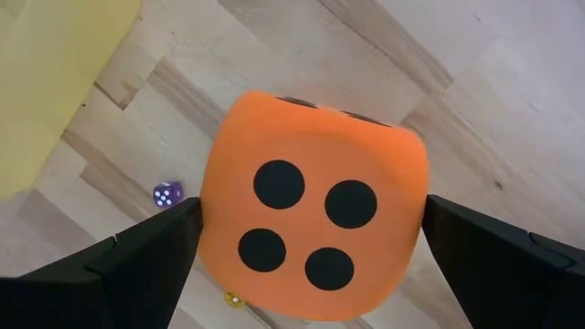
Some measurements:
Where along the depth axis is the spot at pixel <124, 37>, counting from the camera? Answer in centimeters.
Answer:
17.6 centimeters
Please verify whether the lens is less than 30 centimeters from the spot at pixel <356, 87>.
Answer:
Yes
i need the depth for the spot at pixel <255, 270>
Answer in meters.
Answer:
0.108 meters
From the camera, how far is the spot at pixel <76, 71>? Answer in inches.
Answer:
6.3 inches
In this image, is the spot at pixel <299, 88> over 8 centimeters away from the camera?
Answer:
Yes
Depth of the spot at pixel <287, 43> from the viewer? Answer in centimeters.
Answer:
16.6 centimeters
